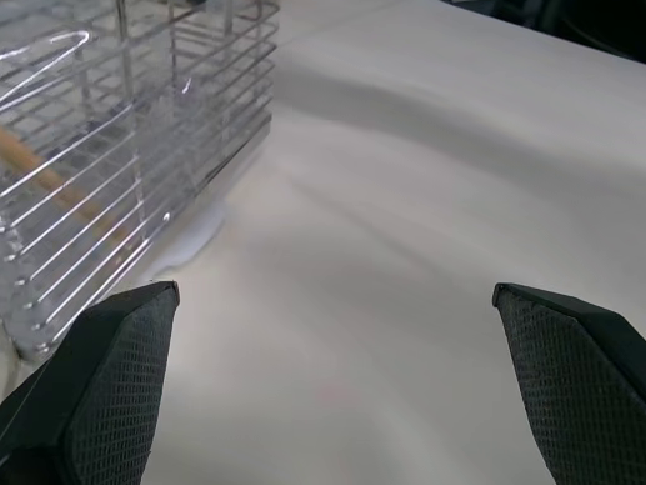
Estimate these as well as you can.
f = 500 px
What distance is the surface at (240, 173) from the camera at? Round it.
0.29 m
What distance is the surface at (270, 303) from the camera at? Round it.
0.23 m
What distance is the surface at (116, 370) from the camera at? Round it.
0.07 m
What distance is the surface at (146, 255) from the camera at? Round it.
0.22 m
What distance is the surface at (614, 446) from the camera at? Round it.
0.07 m
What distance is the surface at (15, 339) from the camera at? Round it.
0.16 m
